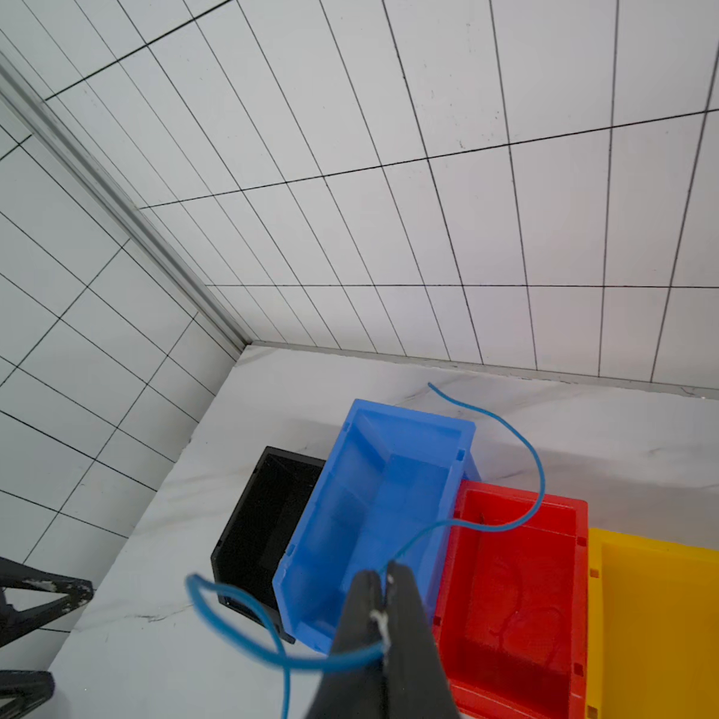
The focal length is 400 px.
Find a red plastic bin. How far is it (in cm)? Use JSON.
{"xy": [511, 595], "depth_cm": 41.1}
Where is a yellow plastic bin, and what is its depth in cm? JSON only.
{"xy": [687, 655], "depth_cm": 34.0}
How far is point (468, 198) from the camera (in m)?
0.406
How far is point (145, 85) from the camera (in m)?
0.456
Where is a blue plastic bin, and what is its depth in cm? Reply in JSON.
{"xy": [399, 462], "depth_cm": 54.5}
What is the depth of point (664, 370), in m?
0.475
